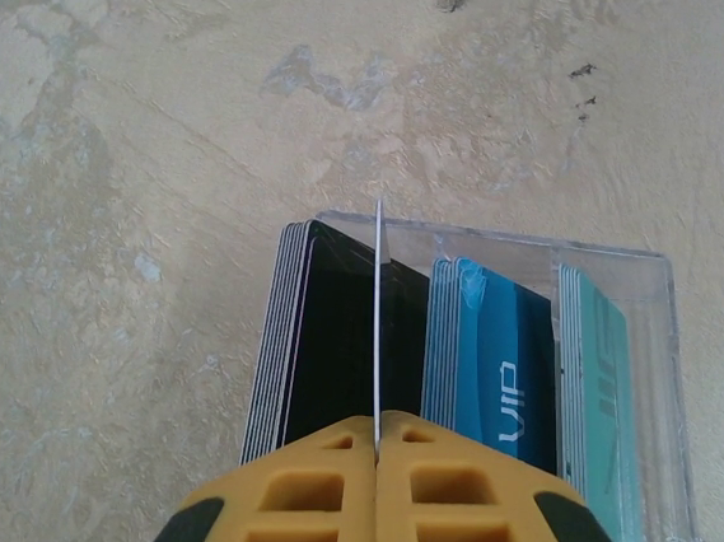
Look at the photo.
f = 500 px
Measure the straight-line distance from the surface at (x=722, y=138) to the surface at (x=218, y=379). I need it in mm. A rough figure will do.
224 millimeters.
The surface at (x=416, y=50) or the surface at (x=682, y=323): which one is farther away from the camera?
The surface at (x=416, y=50).
What distance is there between the surface at (x=416, y=50) and the surface at (x=490, y=183)? I need it in mm. A rough figure will do.
79 millimeters.
Estimate how far from the lens the surface at (x=490, y=183) is. I need it in mm. A rough figure will do.
203 millimeters.
depth from camera for the surface at (x=722, y=138)
I need it in mm. A rough figure will do.
196 millimeters.
I'm trying to tell which is farther from the camera, the surface at (x=414, y=68) or the surface at (x=218, y=379).
The surface at (x=414, y=68).
